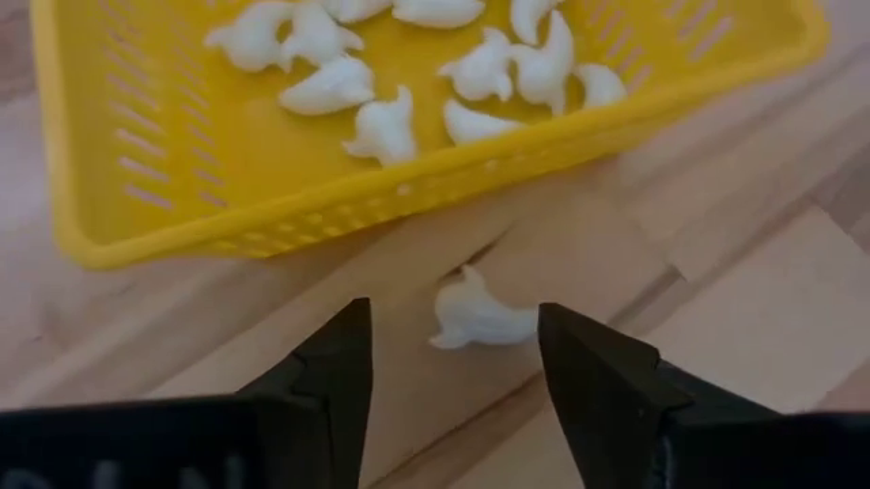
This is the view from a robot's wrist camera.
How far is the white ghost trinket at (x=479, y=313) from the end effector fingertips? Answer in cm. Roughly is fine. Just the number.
2

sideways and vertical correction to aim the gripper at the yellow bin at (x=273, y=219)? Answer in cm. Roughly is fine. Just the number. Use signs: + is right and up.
[-4, 3]

